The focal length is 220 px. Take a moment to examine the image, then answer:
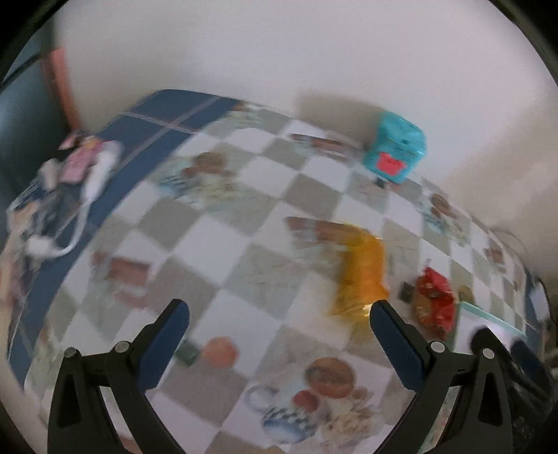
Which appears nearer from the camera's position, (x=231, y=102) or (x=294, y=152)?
(x=294, y=152)

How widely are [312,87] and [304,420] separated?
466mm

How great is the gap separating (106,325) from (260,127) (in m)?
0.363

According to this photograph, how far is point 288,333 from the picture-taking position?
0.185 meters

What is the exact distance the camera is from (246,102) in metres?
0.368

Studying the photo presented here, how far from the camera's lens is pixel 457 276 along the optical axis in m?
0.236

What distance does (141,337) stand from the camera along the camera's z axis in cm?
6.6

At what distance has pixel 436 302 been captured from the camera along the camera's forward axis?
0.166m

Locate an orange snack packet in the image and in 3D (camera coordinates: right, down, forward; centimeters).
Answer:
(361, 276), at (7.3, 3.2, 17.5)

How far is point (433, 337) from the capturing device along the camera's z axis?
0.621ft

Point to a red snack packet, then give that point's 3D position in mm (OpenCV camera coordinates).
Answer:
(434, 300), at (159, 62, 169)

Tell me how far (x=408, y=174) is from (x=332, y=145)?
152mm

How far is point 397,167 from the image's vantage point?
0.914ft

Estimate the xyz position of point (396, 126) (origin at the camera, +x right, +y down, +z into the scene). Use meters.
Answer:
(0.170, -0.163, 0.243)

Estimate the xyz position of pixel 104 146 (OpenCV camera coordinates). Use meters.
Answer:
(-0.276, -0.150, 0.233)

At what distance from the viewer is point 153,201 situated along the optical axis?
0.773ft

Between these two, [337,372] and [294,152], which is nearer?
[337,372]

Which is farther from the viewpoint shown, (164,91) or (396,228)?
(164,91)

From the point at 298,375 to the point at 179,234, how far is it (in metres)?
0.189

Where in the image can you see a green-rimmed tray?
(488,316)

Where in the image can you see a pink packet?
(84, 164)
